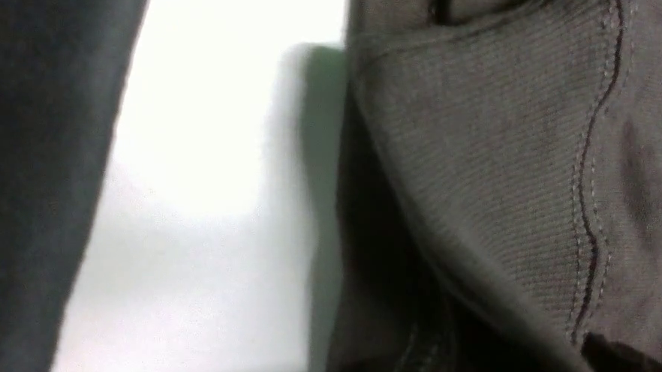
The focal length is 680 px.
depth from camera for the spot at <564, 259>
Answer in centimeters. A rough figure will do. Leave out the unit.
13
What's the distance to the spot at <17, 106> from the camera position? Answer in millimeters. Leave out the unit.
78
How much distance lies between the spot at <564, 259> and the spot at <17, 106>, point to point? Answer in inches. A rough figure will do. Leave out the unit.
4
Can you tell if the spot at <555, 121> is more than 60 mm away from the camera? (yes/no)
Yes.
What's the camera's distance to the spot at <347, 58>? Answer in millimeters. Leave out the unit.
108
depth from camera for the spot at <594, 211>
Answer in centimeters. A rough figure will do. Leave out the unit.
13
